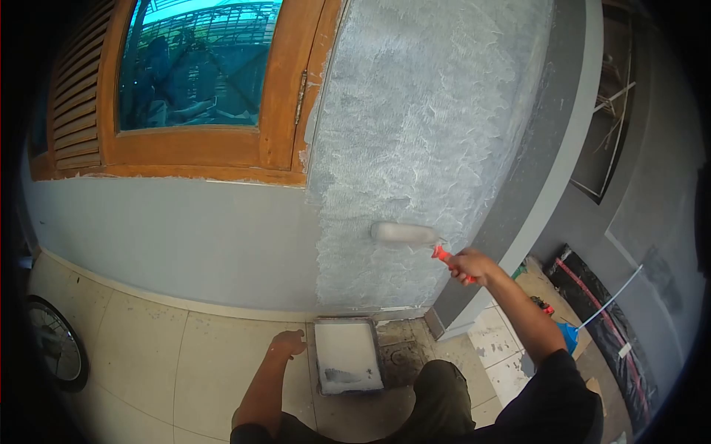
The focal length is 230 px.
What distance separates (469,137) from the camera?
60.2cm

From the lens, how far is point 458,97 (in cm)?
52.3

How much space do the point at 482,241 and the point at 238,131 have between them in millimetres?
900

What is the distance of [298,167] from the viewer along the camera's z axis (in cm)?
56.2

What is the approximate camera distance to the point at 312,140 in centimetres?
53.5

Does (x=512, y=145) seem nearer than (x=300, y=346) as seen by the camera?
No

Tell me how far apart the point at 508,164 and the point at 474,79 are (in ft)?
1.119

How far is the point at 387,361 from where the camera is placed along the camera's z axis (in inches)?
34.18

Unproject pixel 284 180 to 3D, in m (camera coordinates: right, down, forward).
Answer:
(-0.219, -0.106, 0.580)

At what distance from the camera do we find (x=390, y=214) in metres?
0.709

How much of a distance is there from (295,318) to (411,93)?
3.174 ft

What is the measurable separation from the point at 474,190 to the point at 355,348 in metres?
0.787

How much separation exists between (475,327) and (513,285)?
0.984 meters

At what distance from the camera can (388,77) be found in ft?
1.540

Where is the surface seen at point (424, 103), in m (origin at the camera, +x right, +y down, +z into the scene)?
(0.153, -0.303, 0.524)

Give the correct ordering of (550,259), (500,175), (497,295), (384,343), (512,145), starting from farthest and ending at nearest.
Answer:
(550,259) > (384,343) > (500,175) > (512,145) > (497,295)

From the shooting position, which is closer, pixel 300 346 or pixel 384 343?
pixel 300 346

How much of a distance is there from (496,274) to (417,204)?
0.370m

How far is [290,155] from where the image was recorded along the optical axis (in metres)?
0.540

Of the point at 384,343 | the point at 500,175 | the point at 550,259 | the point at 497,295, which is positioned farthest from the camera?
the point at 550,259

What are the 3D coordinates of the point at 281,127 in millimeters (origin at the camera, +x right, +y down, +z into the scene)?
(-206, -224, 495)

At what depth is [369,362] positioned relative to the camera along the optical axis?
82.5 centimetres

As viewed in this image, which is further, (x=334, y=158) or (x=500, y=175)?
(x=500, y=175)
